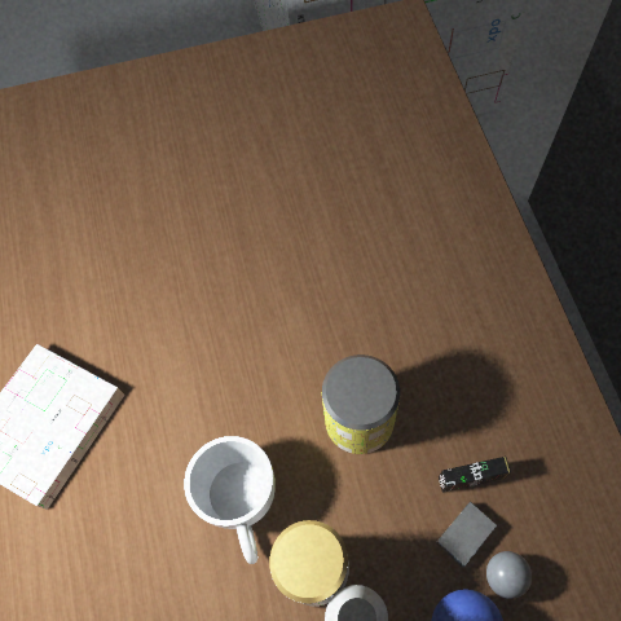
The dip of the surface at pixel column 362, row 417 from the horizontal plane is 1 deg.
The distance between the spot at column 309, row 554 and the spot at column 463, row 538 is 18.2 centimeters.
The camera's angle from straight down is 24 deg.
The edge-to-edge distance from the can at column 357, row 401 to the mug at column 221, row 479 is 6.8 centimeters.
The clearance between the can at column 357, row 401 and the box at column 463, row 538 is 10.3 centimeters.
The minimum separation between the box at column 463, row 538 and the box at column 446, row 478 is 1.6 centimeters.
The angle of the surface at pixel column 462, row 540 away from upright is 90 deg.
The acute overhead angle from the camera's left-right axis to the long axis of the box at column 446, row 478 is 11 deg.
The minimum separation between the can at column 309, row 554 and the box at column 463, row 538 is 9.0 centimeters.
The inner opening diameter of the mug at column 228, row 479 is 7.4 centimeters.
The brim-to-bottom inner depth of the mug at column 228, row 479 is 7.0 centimeters.
